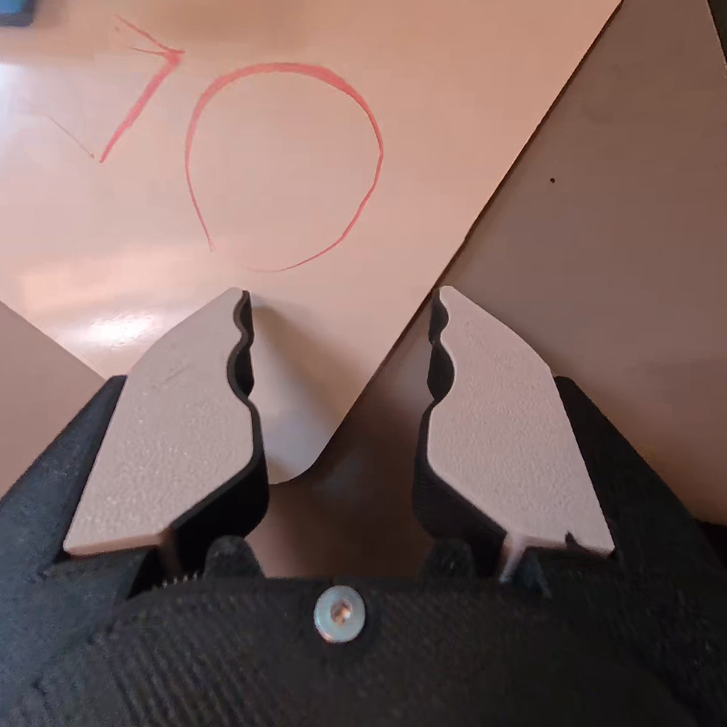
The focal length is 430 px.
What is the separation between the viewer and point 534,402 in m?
0.088

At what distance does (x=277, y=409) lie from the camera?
0.483ft

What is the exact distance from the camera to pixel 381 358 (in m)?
0.147

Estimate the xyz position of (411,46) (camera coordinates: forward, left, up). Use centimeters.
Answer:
(14.5, -1.7, 11.5)

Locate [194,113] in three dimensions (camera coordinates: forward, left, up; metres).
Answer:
(0.146, 0.062, 0.093)

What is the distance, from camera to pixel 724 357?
0.475 ft

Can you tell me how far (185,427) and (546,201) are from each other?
0.442 ft

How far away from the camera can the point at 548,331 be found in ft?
0.478

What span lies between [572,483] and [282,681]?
0.168ft

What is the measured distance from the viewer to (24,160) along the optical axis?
0.483 ft

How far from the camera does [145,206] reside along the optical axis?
0.147 m

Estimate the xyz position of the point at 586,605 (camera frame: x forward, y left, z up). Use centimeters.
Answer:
(6.0, -2.8, -3.0)

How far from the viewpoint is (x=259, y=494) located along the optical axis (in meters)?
0.077

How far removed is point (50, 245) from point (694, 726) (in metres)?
0.195

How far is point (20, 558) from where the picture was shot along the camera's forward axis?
0.059 m

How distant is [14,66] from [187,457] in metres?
0.182

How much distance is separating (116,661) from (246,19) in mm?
188
